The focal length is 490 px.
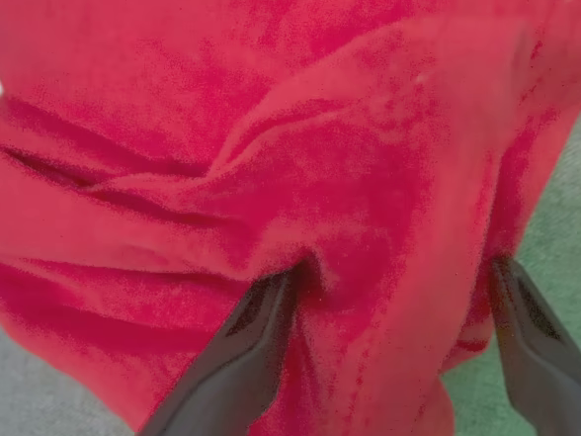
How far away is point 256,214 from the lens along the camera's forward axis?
0.116m

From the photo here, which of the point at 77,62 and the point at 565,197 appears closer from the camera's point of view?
the point at 565,197

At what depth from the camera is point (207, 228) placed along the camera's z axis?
123mm

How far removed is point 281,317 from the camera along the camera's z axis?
0.313 ft

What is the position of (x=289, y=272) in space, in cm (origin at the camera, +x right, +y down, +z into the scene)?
(0.0, 1.2, 10.8)

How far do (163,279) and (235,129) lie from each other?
44mm

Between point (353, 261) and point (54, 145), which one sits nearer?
point (353, 261)

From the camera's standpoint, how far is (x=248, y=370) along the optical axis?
0.081 meters

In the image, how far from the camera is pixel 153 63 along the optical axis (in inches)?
5.25

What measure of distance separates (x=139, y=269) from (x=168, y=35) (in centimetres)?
6.0

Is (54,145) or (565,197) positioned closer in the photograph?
(565,197)

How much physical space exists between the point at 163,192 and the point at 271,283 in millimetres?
41

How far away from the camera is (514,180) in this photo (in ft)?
0.330

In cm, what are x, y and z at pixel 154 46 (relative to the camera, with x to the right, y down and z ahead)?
(-3.4, -4.4, 13.3)

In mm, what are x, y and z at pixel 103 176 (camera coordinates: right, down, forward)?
(-47, -11, 138)

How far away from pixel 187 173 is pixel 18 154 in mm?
52

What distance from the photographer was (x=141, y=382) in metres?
0.133

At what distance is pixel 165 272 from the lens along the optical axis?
131mm

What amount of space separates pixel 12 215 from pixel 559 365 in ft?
0.455

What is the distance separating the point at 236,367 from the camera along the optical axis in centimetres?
8.0

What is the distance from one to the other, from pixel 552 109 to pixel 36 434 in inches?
6.47
